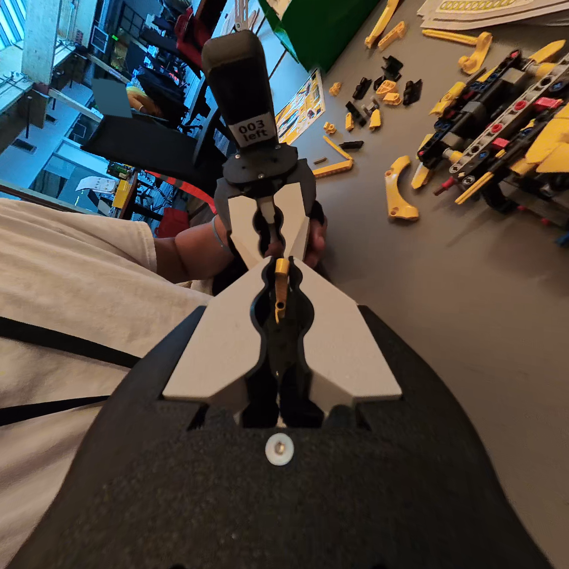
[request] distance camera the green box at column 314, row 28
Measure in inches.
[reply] 13.5
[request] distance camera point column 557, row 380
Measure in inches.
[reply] 5.4
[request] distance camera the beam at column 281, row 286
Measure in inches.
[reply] 5.5
